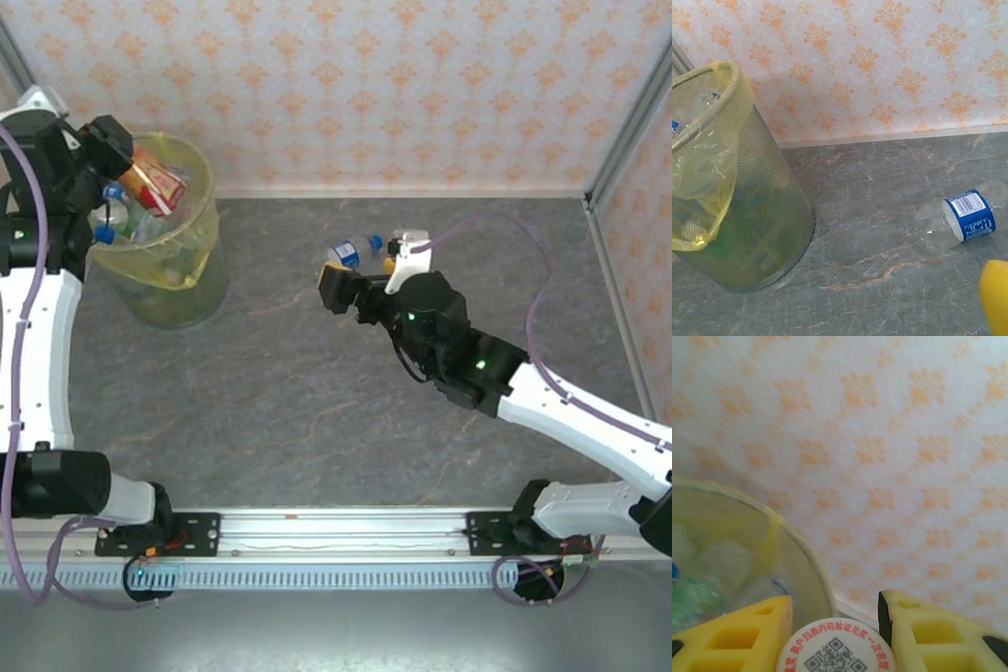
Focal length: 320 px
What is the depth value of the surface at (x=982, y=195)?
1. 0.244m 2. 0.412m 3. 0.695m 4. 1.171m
2

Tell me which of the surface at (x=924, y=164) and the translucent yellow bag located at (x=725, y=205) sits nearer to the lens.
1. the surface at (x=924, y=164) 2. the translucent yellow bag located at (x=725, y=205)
2

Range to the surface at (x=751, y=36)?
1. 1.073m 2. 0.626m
2

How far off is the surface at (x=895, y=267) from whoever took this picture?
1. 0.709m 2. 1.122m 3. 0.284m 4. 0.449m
4

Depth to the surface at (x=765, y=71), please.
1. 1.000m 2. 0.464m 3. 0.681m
3

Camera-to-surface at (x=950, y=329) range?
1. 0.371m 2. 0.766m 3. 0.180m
1

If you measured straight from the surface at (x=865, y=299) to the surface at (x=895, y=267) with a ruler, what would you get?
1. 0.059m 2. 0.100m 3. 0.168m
1

